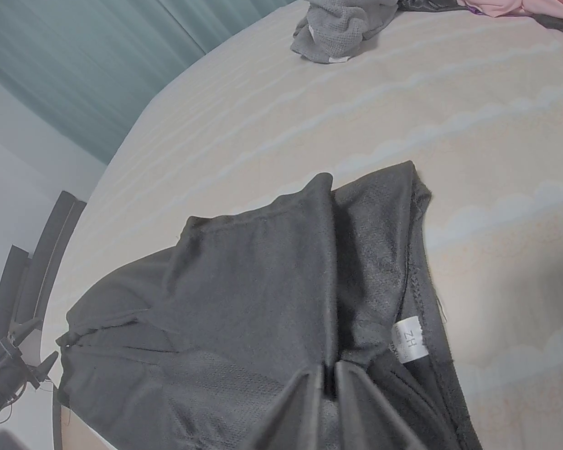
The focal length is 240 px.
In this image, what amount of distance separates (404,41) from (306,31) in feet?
0.50

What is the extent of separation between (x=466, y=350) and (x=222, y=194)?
0.24m

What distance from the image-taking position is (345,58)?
256 millimetres

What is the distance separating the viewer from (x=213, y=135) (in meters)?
0.34

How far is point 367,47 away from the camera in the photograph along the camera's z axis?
0.25 m

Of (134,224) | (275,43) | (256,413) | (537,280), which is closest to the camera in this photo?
(537,280)

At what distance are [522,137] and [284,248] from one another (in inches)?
6.83

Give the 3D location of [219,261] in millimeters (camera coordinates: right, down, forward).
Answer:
(-46, 26, 174)

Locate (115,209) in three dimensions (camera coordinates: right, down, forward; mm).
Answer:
(-379, -40, 492)

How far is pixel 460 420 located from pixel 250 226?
6.65 inches

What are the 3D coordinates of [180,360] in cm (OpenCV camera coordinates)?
(-7.8, 9.7, 15.6)

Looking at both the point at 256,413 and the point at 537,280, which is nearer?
the point at 537,280

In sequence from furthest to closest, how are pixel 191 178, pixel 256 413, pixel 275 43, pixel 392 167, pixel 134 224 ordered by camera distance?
pixel 275 43 → pixel 134 224 → pixel 191 178 → pixel 392 167 → pixel 256 413

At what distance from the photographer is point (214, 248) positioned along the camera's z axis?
18.3 cm

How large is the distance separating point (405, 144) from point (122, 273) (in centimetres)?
33.0

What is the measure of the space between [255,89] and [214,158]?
0.14 m

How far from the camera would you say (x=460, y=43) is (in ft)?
0.57

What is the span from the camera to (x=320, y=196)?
13.8cm

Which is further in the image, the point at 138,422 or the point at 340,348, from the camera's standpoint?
the point at 138,422

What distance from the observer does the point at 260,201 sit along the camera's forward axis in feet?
0.67

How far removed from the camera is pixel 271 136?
0.25 meters

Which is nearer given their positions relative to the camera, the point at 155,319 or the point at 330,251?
the point at 330,251

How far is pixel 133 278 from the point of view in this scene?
24.4cm
